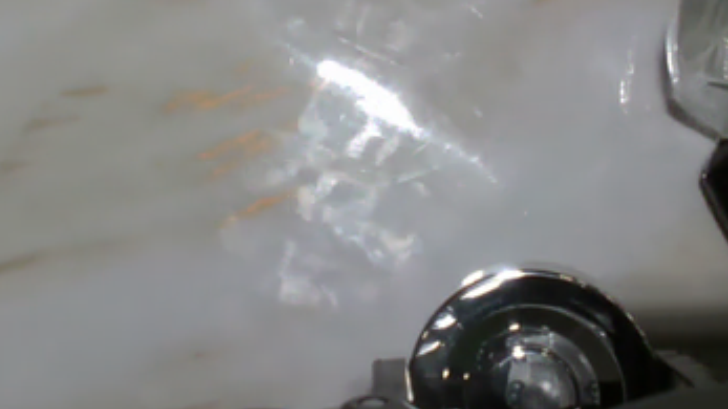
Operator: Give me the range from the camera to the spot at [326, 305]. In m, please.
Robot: Somewhere near 0.279 m.
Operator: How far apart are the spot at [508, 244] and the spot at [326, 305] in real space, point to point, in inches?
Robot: I get 2.2 in.
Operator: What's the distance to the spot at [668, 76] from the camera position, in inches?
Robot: I'd say 10.7 in.
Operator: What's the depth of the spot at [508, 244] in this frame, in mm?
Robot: It's 274 mm away.
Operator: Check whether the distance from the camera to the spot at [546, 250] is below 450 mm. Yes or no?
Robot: Yes.
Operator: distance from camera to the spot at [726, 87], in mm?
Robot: Its depth is about 233 mm.
